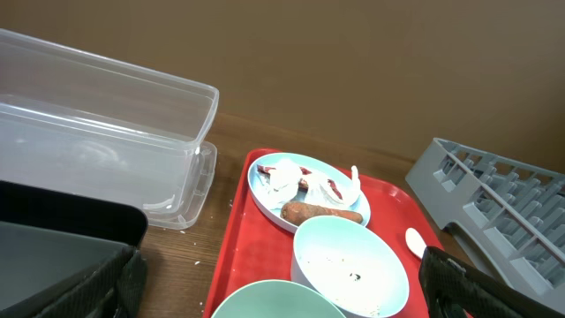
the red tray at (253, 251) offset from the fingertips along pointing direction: 171 mm
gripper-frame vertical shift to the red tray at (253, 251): 159 mm down
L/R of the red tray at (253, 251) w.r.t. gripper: left
